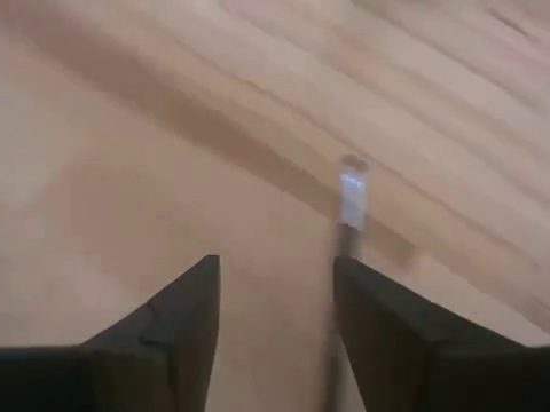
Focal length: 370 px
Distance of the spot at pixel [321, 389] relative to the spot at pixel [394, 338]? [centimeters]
9.0
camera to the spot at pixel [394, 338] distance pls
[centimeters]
7.4
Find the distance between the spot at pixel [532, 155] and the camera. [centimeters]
21.0
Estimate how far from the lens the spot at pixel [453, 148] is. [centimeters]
20.5
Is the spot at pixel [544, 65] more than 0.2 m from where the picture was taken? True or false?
True
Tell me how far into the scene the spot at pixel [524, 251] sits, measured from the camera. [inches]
7.4
